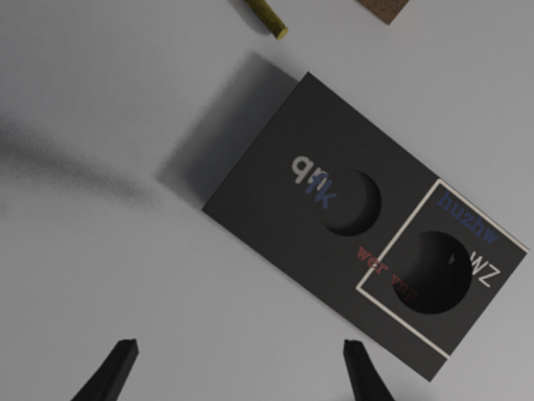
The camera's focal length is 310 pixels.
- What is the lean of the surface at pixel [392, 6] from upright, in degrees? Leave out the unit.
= 0
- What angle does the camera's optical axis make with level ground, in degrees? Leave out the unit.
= 87
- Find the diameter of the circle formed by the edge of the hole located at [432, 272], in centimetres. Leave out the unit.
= 4
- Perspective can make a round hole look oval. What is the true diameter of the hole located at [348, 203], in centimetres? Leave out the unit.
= 3
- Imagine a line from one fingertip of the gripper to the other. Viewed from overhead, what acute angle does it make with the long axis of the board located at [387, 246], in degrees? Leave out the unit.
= 37
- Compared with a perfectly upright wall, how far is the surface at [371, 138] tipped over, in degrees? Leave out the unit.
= 90
